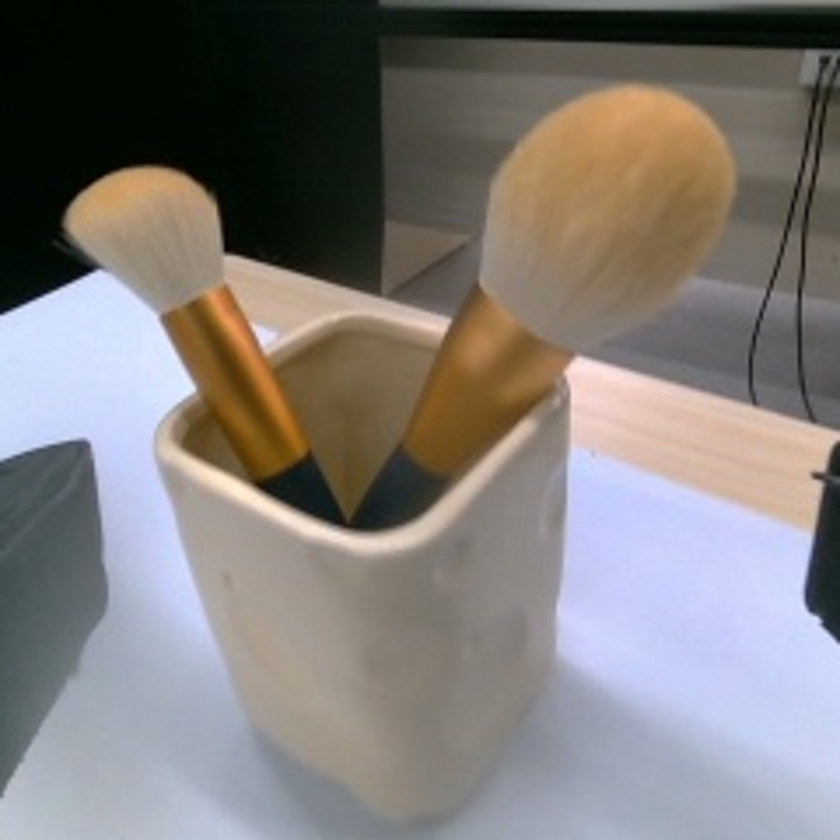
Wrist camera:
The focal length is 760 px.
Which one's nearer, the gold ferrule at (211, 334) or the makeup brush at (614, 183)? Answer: It looks like the makeup brush is nearer.
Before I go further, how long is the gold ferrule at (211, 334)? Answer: 45 mm.
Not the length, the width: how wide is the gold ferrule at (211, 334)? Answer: Approximately 17 mm.
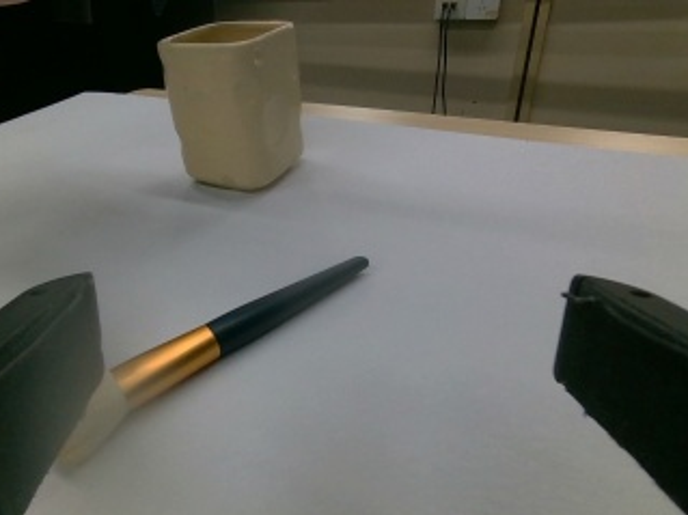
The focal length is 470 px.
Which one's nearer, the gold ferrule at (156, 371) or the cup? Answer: It looks like the gold ferrule is nearer.
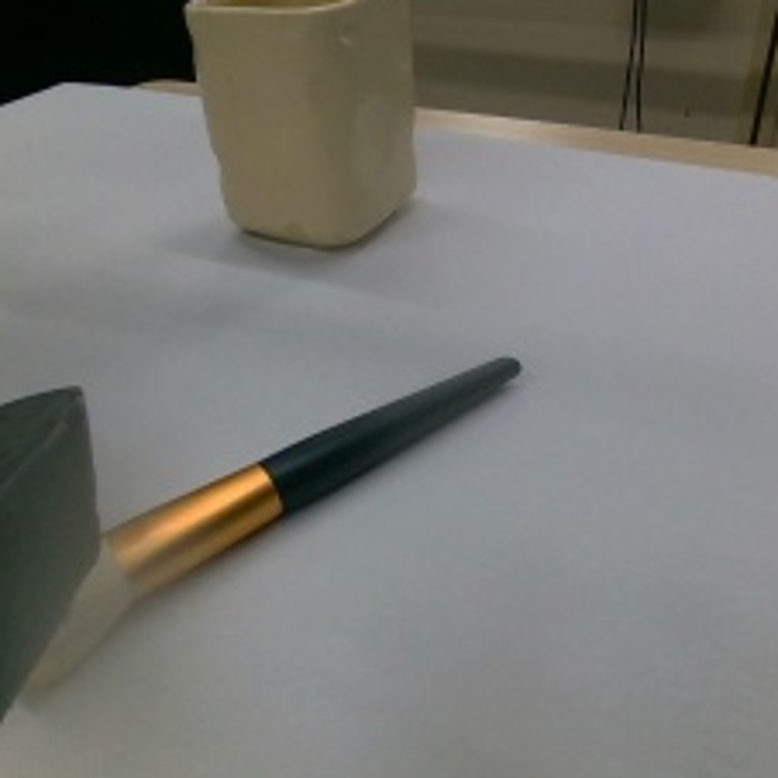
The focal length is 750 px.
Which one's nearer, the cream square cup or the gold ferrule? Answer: It looks like the gold ferrule is nearer.
